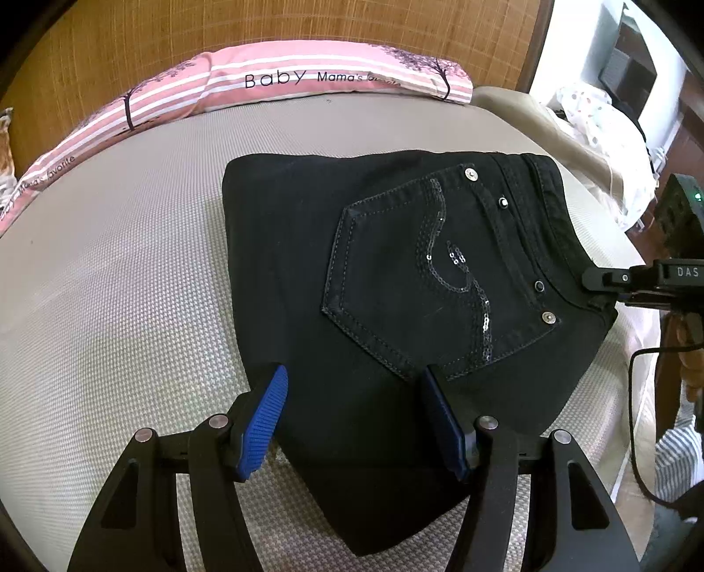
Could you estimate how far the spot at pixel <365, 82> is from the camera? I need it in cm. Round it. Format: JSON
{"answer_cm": 36}
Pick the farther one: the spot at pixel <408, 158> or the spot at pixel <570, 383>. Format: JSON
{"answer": "spot at pixel <408, 158>"}
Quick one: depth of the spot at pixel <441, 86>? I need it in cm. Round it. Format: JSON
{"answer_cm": 40}
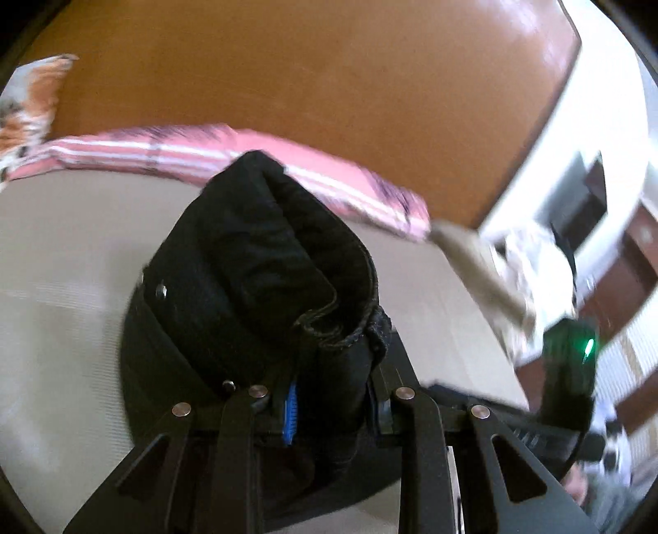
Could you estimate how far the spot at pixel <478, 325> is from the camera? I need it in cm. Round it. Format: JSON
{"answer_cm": 51}
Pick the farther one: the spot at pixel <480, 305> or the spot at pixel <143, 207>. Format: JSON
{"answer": "spot at pixel <480, 305>"}
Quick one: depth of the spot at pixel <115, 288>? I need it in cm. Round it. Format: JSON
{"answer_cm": 21}
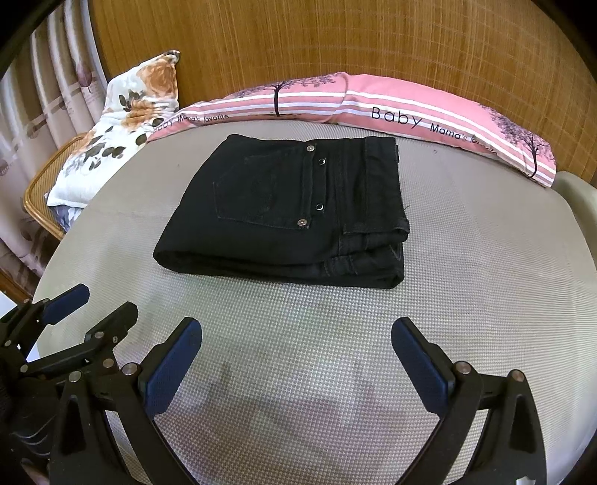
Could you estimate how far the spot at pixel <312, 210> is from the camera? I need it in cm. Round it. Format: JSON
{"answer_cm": 23}
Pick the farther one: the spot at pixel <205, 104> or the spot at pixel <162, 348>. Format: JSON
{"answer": "spot at pixel <205, 104>"}
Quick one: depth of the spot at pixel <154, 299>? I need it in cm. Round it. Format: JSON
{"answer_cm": 22}
